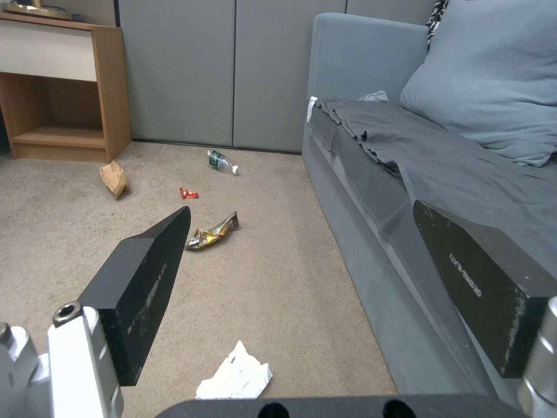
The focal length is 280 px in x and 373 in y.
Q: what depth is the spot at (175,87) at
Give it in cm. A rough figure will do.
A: About 142 centimetres.
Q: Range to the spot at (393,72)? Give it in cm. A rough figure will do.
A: About 125 centimetres.
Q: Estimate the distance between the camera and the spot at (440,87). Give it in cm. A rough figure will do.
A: About 83 centimetres.
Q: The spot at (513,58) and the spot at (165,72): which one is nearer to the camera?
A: The spot at (513,58).
